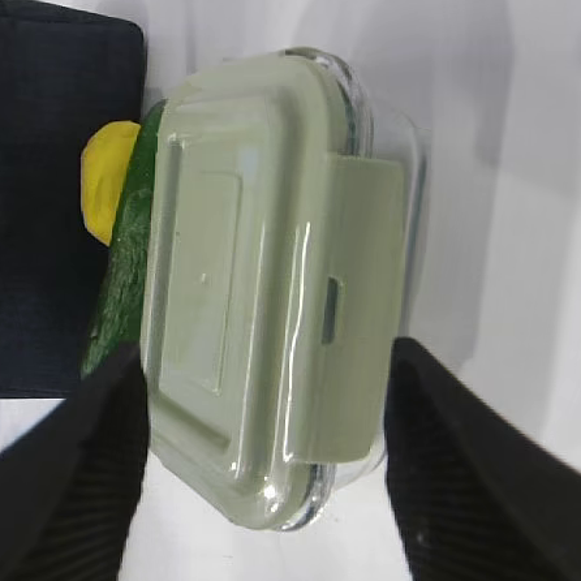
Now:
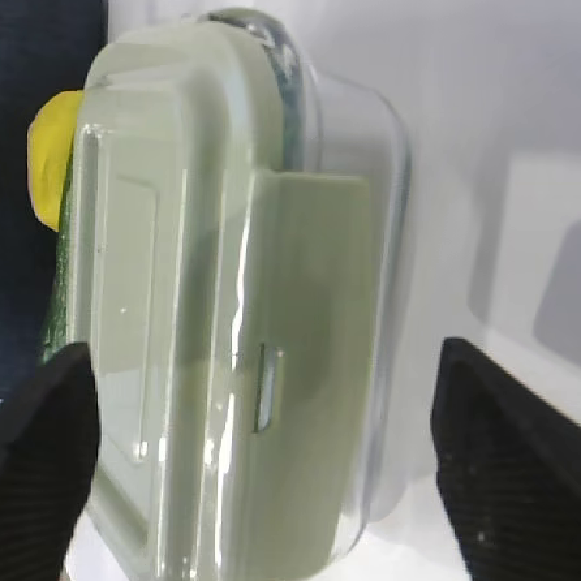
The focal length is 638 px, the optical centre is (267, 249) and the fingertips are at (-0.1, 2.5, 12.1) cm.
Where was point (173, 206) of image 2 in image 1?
[259, 186]
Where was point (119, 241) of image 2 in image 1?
[199, 223]
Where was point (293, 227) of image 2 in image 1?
[353, 195]
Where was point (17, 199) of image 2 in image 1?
[68, 214]
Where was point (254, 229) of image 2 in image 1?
[327, 196]
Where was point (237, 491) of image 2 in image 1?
[309, 385]
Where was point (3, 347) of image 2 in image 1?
[43, 348]
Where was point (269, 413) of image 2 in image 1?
[333, 329]
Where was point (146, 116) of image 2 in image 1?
[235, 123]
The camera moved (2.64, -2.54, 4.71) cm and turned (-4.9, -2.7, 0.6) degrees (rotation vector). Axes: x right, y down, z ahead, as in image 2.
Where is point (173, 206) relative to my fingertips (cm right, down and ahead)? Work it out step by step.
Same point in image 1: (259, 186)
Lens distortion: small
Corrected for the turn = (259, 186) rotated by (4.9, 2.7, -0.6) degrees = (288, 130)
Shift in x = 288 - 173 = 115 px
Pixels from centre = 288 - 267 = 21 px
Depth = (focal length * move right - pixels from centre * move ahead) / shift = (638 * 2.64 - 21 * 4.71) / 115 = (1684.32 - 98.91) / 115 = 1585.41 / 115 = 13.8 cm
Right of the camera = (x - centre x) * depth / focal length = (173 - 267) * 13.8 / 638 = -2.0 cm
Down from the camera = (y - centre y) * depth / focal length = (206 - 249) * 13.8 / 638 = -0.9 cm
Offset = (right, down, depth) - fingertips = (-2.0, -0.9, 13.8) - (-0.1, 2.5, 12.1) = (-1.9, -3.4, 1.7) cm
Would closing now pinch that exact spot? no
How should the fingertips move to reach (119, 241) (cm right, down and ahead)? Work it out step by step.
Same point in image 1: (199, 223)
Lens distortion: small
Corrected for the turn = (199, 223) rotated by (4.9, 2.7, -0.6) degrees = (228, 169)
Shift in x = 228 - 119 = 109 px
Pixels from centre = 228 - 267 = -39 px
Depth = (focal length * move right - pixels from centre * move ahead) / shift = (638 * 2.64 - (-39) * 4.71) / 109 = (1684.32 - (-183.69)) / 109 = 1868.01 / 109 = 17.1 cm
Right of the camera = (x - centre x) * depth / focal length = (119 - 267) * 17.1 / 638 = -4.0 cm
Down from the camera = (y - centre y) * depth / focal length = (241 - 249) * 17.1 / 638 = -0.2 cm
Offset = (right, down, depth) - fingertips = (-4.0, -0.2, 17.1) - (-0.1, 2.5, 12.1) = (-3.9, -2.7, 5.0) cm
Would closing now pinch that exact spot? no
